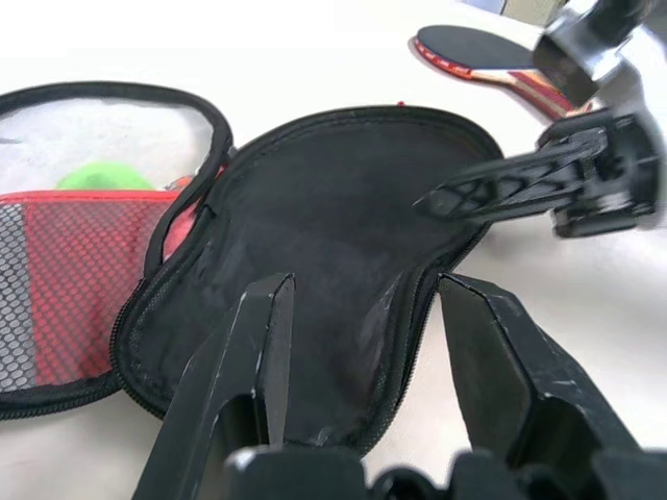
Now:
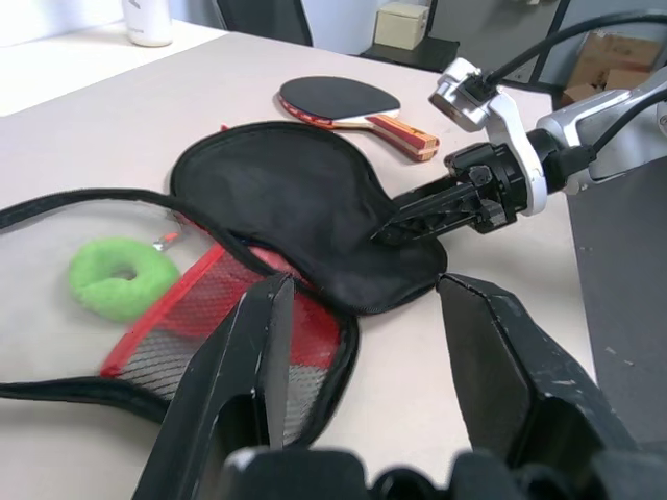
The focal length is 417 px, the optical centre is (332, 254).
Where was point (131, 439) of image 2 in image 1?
hidden
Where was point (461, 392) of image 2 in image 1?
on the gripper
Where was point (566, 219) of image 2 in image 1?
out of view
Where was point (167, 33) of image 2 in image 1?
out of view
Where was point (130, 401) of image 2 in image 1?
hidden
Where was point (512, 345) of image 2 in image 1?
on the gripper
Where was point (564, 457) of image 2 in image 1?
on the gripper
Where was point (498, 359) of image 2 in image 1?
on the gripper
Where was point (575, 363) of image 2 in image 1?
on the gripper
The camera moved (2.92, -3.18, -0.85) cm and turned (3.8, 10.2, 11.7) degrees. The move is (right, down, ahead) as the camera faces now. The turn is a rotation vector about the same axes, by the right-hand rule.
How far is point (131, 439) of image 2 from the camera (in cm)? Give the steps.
In image 1: hidden, so can't triangulate
Depth by eye ~ 19.3 cm
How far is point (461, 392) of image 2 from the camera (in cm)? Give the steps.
In image 1: it moves with the camera, so can't triangulate
Depth by eye ~ 9.0 cm
